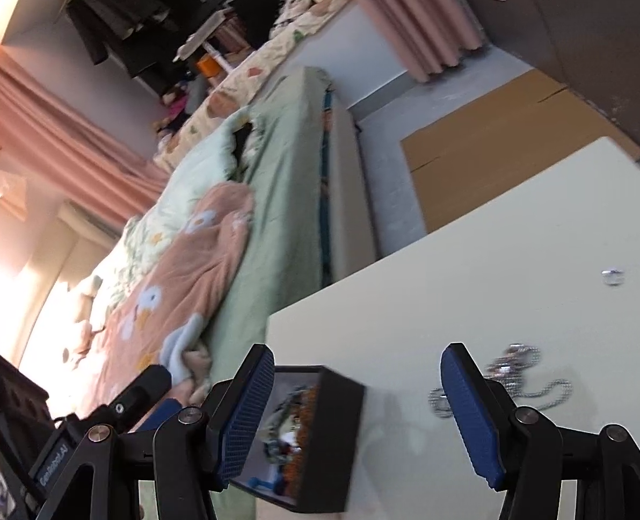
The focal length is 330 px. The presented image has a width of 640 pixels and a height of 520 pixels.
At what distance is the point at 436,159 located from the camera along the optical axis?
1069 millimetres

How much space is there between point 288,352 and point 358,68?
1529 millimetres

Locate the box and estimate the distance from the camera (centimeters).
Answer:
(332,439), 22.2 centimeters

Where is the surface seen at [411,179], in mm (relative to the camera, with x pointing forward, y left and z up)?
(1107, -315, 283)

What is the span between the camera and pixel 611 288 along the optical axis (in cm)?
15.9

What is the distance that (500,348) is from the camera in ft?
0.671

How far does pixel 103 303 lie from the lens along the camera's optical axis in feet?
3.875

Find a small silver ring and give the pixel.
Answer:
(612, 276)

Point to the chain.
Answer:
(517, 375)

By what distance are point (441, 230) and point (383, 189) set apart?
0.919 metres

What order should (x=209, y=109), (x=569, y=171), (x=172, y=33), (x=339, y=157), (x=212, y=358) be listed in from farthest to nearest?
(x=172, y=33) > (x=209, y=109) > (x=339, y=157) > (x=212, y=358) > (x=569, y=171)

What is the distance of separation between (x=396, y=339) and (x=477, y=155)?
34.93 inches

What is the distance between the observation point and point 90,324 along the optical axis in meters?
1.205

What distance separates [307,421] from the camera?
218 millimetres

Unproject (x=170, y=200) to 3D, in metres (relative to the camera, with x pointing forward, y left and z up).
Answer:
(0.942, 0.466, 0.184)

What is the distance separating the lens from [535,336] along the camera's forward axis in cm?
18.9

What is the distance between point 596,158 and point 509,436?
0.276 meters

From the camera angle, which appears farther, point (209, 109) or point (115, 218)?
point (115, 218)

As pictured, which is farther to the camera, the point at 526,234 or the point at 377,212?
the point at 377,212

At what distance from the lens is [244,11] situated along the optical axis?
1.440 meters
